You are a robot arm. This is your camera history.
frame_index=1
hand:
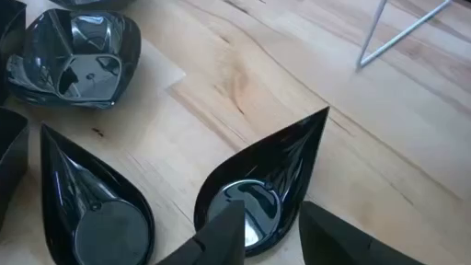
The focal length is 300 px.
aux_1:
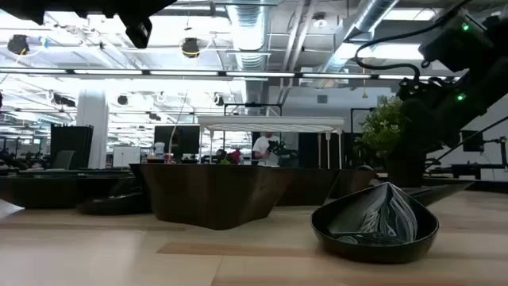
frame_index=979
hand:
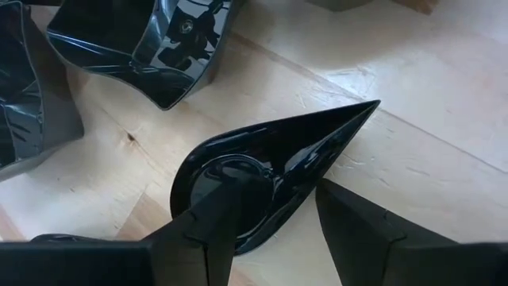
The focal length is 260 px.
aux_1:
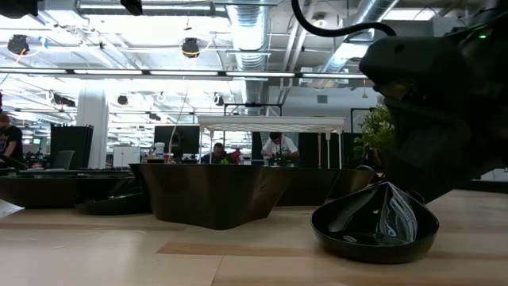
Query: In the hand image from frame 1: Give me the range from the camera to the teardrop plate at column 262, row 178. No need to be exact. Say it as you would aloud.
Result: Seven inches.
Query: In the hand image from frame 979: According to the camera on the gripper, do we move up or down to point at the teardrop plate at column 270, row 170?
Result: Up.
